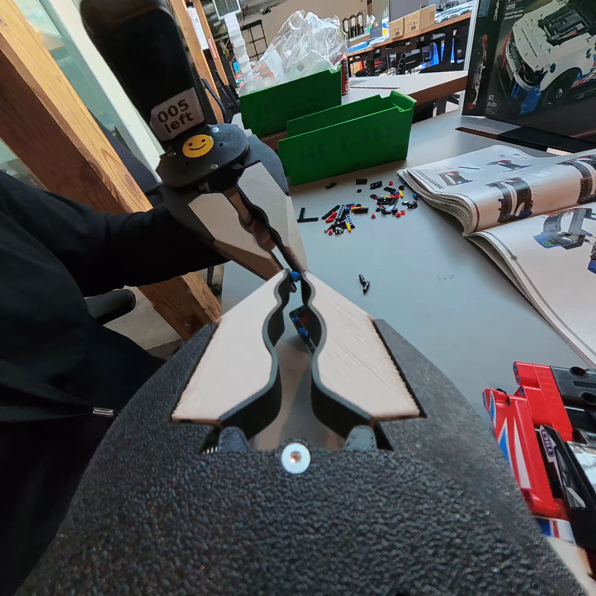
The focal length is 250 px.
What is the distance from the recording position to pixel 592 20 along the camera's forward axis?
0.374 m

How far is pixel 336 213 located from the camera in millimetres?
446

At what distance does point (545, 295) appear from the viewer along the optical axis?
229 millimetres

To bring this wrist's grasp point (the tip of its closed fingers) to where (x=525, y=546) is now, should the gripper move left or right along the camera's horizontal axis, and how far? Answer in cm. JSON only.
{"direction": "right", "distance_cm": 4.0}

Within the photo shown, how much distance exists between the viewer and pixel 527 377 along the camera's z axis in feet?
0.495

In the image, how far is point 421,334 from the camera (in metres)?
0.242

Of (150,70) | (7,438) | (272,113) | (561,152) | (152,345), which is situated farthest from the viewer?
(152,345)

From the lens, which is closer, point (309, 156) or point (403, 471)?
point (403, 471)

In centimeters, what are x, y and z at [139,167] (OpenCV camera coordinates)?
(-78.6, -64.7, 124.2)

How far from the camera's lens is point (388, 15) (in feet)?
15.550

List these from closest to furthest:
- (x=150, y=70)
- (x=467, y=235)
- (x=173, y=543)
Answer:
(x=173, y=543) < (x=150, y=70) < (x=467, y=235)

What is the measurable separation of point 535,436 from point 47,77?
1.139 m

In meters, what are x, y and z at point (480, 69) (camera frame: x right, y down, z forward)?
(0.424, -0.530, 0.581)

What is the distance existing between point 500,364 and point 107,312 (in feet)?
1.746

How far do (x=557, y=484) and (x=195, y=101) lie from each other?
0.309 meters

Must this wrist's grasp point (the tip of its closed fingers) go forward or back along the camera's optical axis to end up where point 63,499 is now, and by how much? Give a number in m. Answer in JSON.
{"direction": "forward", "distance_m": 0.026}

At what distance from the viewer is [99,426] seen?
0.214 meters

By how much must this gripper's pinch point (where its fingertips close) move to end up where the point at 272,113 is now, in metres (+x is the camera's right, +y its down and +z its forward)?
(-0.073, -0.507, 0.553)

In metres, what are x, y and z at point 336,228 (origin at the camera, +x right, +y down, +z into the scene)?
(0.062, -0.115, 0.410)

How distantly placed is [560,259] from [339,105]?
0.695 metres

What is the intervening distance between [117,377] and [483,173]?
1.901 feet

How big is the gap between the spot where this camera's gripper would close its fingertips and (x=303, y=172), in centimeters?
51.1

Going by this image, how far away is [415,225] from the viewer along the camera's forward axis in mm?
371

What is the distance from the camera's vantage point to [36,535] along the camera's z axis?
0.163 meters

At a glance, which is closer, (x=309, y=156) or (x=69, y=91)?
(x=309, y=156)

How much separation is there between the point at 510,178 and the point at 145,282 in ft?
1.762

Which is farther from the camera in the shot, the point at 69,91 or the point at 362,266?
the point at 69,91
